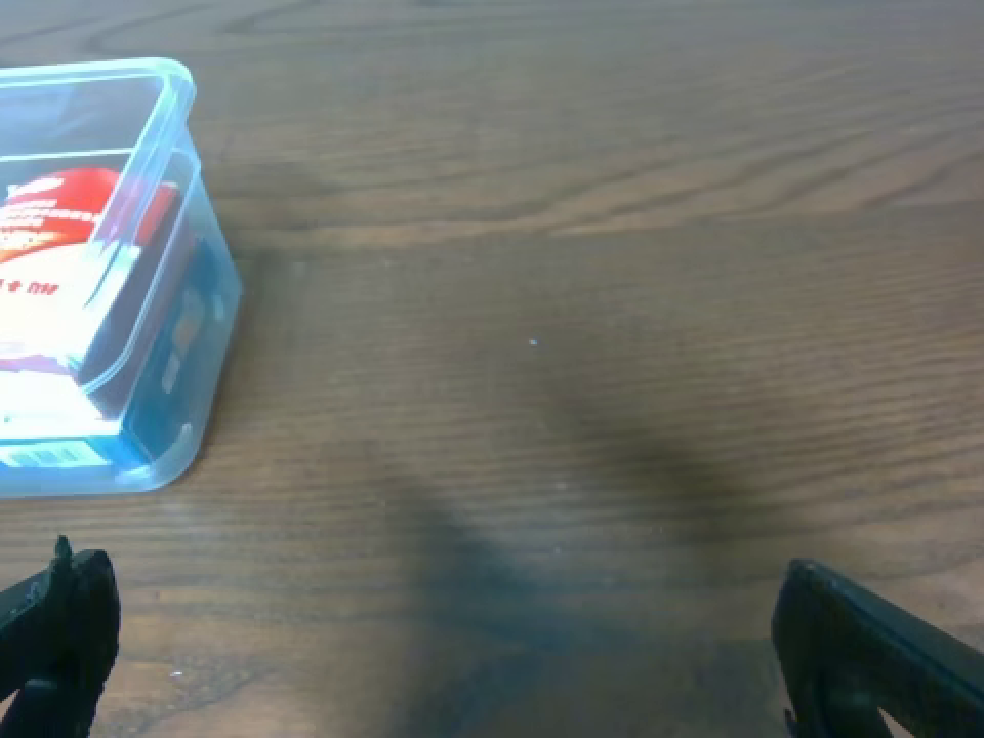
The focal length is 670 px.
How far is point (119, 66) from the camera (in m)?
0.231
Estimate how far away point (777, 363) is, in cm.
25.1
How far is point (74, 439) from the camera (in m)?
0.221
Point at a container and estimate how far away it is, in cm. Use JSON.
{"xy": [3, 380], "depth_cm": 20.5}
